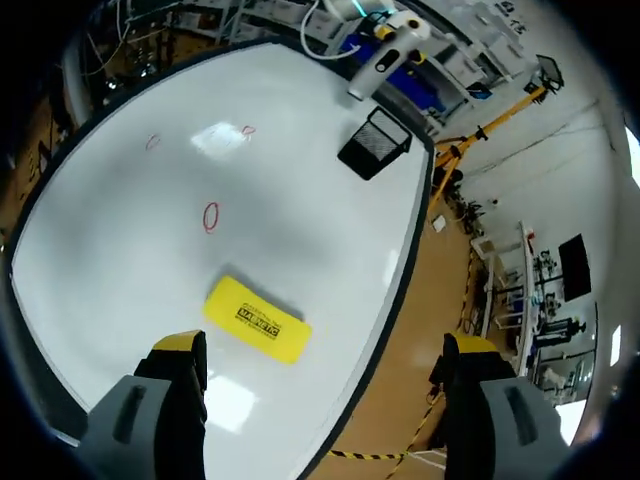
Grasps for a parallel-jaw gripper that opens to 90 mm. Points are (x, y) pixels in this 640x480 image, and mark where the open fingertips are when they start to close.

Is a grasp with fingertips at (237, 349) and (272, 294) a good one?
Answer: Yes

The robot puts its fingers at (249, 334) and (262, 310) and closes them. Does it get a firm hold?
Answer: No

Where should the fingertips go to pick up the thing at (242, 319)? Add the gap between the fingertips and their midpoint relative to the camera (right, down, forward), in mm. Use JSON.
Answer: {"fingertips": [[240, 349], [271, 295]], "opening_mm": 69, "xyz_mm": [-74, 82, 204]}

